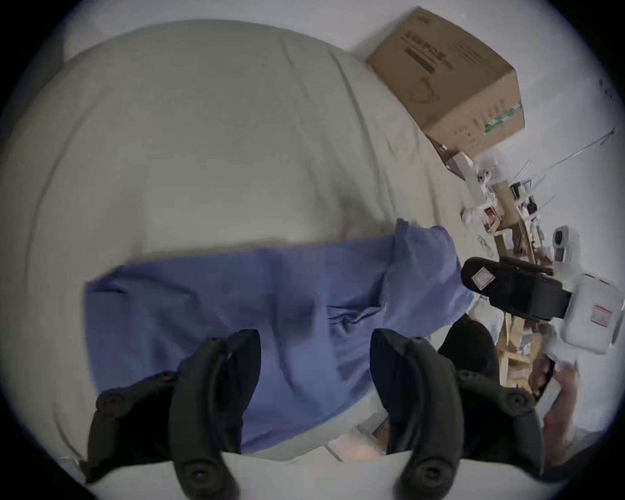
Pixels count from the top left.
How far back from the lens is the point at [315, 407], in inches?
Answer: About 5.4 inches from the camera.
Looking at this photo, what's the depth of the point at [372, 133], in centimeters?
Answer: I'd say 32.3 centimeters.
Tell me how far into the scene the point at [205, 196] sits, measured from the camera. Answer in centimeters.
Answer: I'd estimate 15.2 centimeters.
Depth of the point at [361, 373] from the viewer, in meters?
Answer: 0.163 meters, roughly.
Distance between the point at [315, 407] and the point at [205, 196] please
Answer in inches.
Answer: roughly 8.5 inches
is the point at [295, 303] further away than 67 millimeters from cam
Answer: yes
